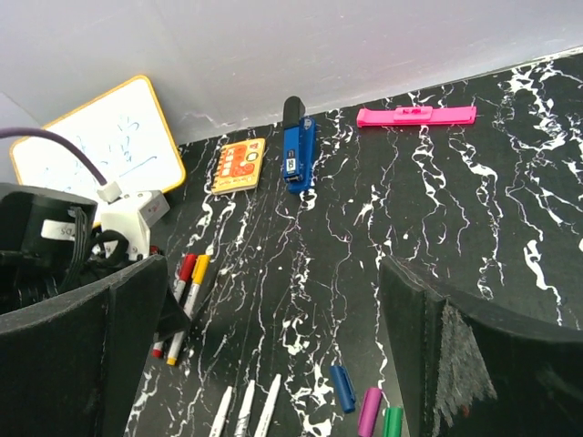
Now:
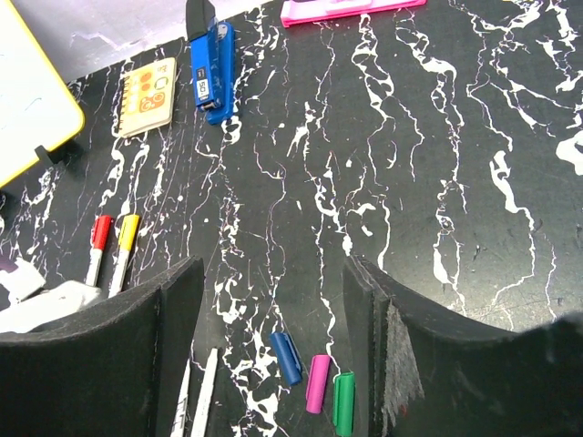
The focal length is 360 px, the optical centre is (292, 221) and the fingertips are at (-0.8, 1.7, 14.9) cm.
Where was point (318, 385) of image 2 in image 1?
[370, 413]
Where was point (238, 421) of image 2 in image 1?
out of view
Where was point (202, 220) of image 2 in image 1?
[277, 268]
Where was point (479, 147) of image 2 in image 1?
[515, 235]
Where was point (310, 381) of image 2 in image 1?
[363, 409]
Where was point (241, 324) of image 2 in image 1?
[304, 356]
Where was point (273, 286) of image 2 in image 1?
[335, 327]
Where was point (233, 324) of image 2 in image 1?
[296, 356]
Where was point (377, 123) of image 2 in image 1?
[431, 207]
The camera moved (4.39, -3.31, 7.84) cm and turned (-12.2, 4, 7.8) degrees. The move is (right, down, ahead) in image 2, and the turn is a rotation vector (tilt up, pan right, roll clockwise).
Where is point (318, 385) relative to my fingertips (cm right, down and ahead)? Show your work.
Same point in image 1: (370, 413)
Lens distortion: small
Corrected for the turn = (370, 413) rotated by (12.2, -4, -7.8) degrees = (357, 312)
Disparity in y = 312 − 385 = -73 px
Pixels from centre = 312 − 221 = 91 px
Depth = (focal length × move down − pixels from centre × move ahead) / disparity = (360 × (-3.31) − 91 × 7.84) / (-73) = (-1191.6 − 713.44) / (-73) = -1905.04 / (-73) = 26.1 cm
Right of the camera = (x − centre x) × depth / focal length = (318 − 292) × 26.1 / 360 = 1.9 cm
Down from the camera = (y − centre y) × depth / focal length = (385 − 221) × 26.1 / 360 = 11.9 cm
Offset = (right, down, depth) − fingertips = (1.9, 11.9, 26.1) − (-0.8, 1.7, 14.9) = (2.7, 10.2, 11.2) cm
If I closed now, would that point be between the fingertips? no
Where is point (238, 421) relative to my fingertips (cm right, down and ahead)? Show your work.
Same point in image 1: out of view, so can't triangulate
Estimated depth ≈ 28.8 cm
Right of the camera ≈ -4.4 cm
Down from the camera ≈ 16.2 cm
Offset = (right, down, depth) − fingertips = (-4.4, 16.2, 28.8) − (-0.8, 1.7, 14.9) = (-3.6, 14.5, 13.9) cm
If I closed now, would that point be between the fingertips? no
